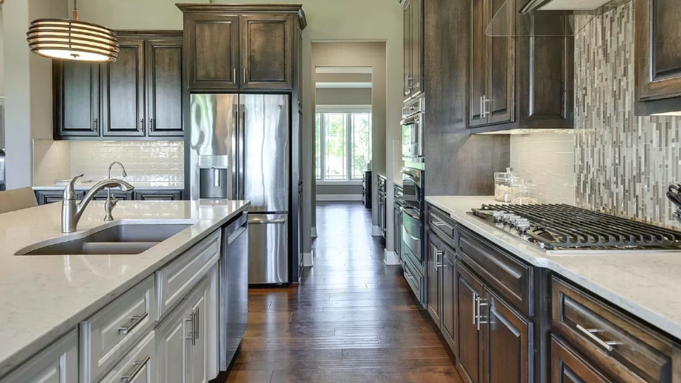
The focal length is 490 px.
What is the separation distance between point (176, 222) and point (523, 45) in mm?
2097

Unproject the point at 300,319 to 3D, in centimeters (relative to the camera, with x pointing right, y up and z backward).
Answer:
(-30, -97, -373)

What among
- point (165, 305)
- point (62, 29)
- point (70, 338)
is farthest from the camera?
point (62, 29)

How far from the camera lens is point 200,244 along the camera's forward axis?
7.12ft

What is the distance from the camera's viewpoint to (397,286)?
15.1 ft

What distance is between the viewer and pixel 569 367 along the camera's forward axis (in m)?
1.42

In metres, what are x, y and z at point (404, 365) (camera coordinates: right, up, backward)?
(0.38, -1.03, -2.91)

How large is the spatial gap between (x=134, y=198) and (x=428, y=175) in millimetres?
3034

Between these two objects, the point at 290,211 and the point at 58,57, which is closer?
the point at 58,57

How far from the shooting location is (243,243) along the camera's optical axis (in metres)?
3.19

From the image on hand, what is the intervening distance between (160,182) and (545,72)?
4.23 meters

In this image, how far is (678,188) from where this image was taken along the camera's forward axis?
1.39 m

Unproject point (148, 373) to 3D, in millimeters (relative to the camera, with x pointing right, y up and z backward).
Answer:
(-605, -572, -1553)

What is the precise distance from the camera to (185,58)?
4594mm

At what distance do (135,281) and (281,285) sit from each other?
336 cm

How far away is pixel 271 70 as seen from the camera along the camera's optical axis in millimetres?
4598

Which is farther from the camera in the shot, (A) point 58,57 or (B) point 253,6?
(B) point 253,6

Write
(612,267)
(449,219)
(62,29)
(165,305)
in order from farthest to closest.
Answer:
(449,219) → (62,29) → (165,305) → (612,267)

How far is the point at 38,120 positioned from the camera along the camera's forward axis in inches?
195

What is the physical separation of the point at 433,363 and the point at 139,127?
3873mm

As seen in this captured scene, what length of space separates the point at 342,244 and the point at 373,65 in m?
2.58

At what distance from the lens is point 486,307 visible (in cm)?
215

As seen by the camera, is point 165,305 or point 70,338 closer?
point 70,338
